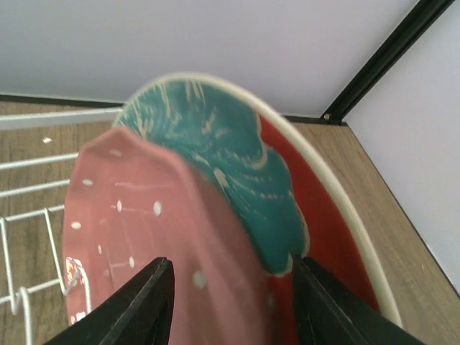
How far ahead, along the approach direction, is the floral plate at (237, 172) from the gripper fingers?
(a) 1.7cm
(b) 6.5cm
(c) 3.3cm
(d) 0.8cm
c
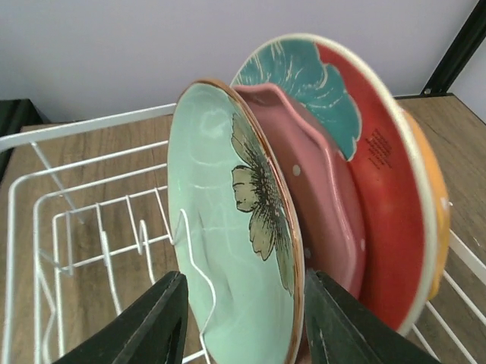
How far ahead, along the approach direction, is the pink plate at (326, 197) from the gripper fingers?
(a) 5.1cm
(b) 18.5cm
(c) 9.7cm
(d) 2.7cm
a
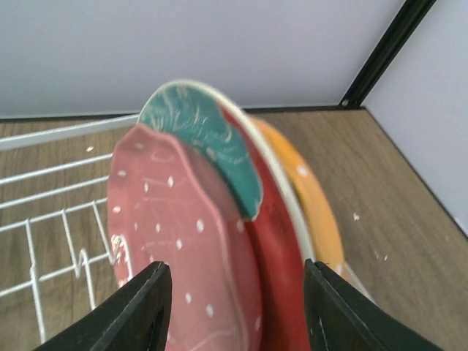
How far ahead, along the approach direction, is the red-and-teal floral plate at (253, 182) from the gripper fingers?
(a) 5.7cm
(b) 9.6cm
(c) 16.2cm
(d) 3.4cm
a
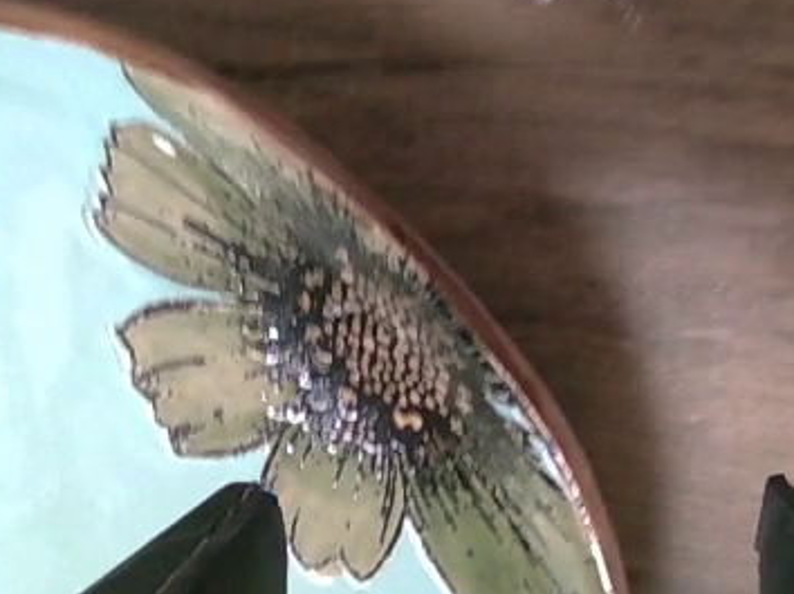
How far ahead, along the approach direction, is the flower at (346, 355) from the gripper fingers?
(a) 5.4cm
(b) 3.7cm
b
